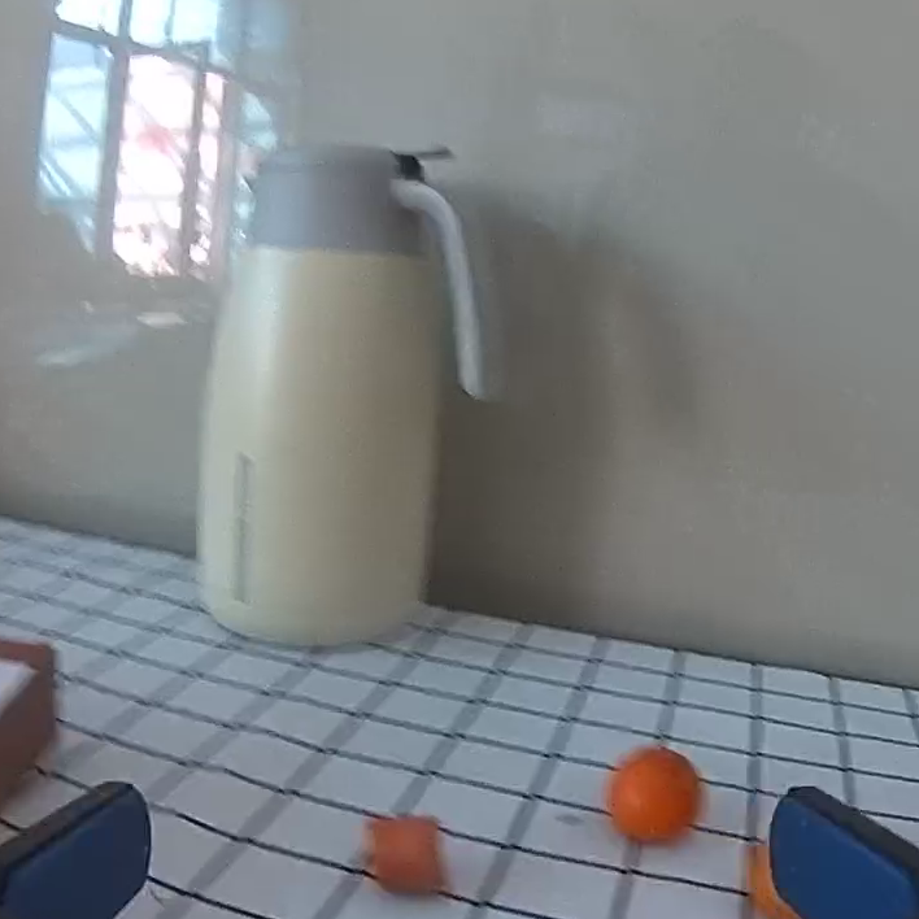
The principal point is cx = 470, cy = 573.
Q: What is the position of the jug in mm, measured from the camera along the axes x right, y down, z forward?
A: (-77, -55, 506)
